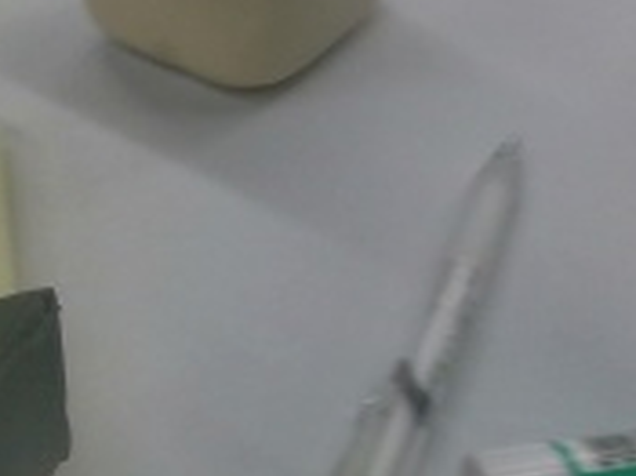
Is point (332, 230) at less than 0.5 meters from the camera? yes
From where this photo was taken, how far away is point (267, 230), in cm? 20.2 centimeters
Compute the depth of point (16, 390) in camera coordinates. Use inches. 3.2 inches
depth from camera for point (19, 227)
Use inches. 8.1 inches
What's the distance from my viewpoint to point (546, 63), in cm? 25.1 centimeters
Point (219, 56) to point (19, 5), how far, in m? 0.099 meters
